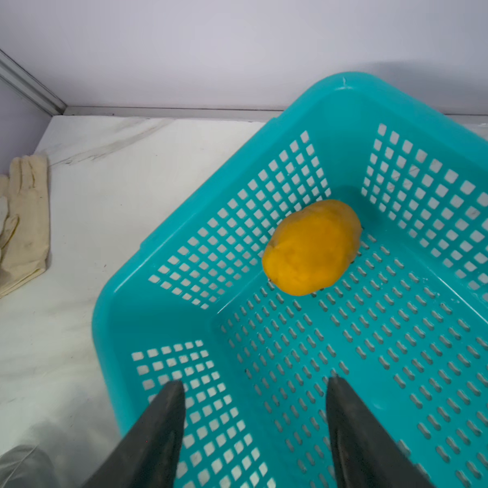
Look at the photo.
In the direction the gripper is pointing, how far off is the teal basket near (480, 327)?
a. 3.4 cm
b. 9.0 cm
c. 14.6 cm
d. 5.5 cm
b
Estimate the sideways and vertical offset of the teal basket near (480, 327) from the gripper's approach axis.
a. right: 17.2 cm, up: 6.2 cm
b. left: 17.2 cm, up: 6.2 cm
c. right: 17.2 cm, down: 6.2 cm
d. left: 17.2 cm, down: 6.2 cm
c
